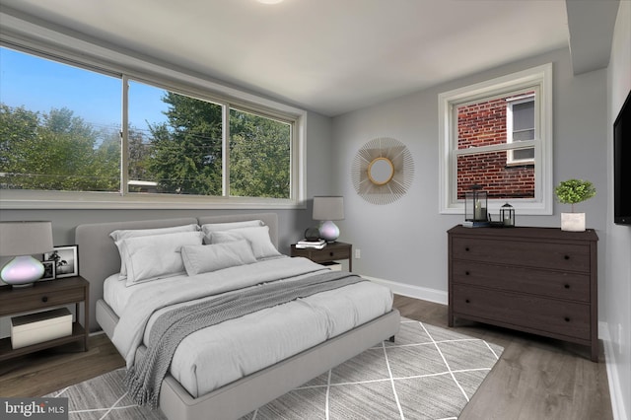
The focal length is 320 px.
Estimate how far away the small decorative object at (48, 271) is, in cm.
251.0
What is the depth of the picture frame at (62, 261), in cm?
259.0
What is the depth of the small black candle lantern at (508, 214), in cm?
314.6
